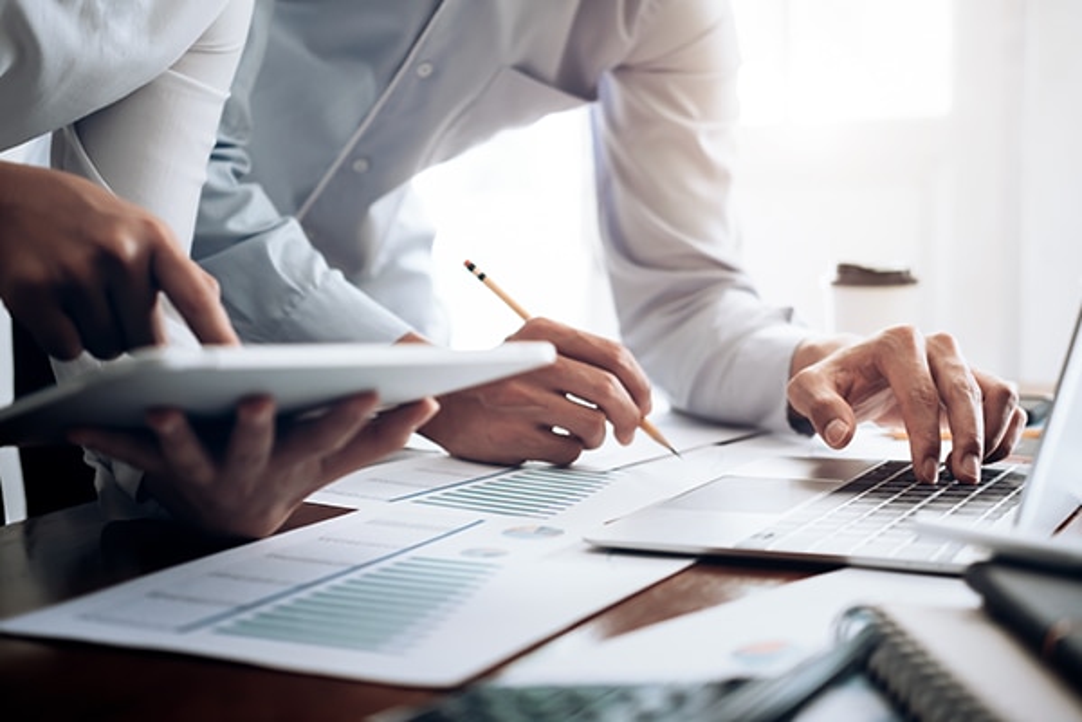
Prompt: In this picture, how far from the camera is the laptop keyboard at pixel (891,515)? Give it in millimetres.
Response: Roughly 961 millimetres

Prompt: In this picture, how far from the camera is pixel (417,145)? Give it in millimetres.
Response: Roughly 1467 millimetres

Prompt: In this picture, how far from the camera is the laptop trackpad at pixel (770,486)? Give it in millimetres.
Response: Roughly 1050 millimetres

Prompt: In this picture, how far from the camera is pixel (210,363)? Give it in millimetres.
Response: Roughly 739 millimetres

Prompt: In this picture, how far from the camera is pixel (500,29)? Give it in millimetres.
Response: Roughly 1423 millimetres

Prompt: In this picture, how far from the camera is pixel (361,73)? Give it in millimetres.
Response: Roughly 1428 millimetres

